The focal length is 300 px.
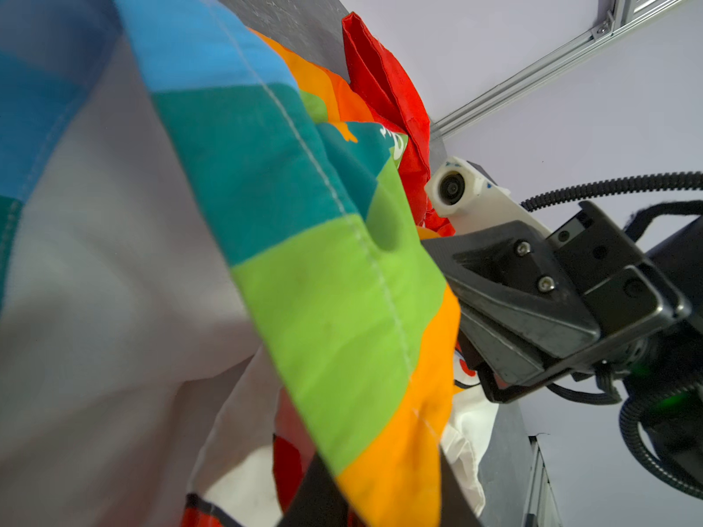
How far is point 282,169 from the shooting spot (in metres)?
0.055

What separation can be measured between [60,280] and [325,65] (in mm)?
303

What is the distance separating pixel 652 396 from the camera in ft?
0.509

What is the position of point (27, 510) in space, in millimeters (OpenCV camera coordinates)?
(-90, 64, 90)

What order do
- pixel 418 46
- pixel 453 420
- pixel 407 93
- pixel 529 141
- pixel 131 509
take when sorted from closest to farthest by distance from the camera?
pixel 131 509 < pixel 453 420 < pixel 407 93 < pixel 418 46 < pixel 529 141

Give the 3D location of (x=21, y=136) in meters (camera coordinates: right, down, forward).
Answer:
(-0.115, -0.042, 0.112)

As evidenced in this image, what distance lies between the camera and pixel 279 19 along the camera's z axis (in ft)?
0.890

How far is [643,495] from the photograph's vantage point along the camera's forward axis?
51.2 cm

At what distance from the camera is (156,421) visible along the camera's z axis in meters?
0.118

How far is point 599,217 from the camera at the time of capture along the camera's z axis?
0.406 ft

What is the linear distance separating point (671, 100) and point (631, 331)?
705 millimetres

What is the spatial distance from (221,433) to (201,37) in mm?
129

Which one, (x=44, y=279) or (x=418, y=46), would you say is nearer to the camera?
(x=44, y=279)

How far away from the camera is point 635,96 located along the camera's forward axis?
1.755 feet

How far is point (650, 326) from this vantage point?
10.7 centimetres

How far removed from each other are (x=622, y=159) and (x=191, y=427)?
0.777 m

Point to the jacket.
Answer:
(357, 319)

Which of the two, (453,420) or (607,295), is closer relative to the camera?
(607,295)
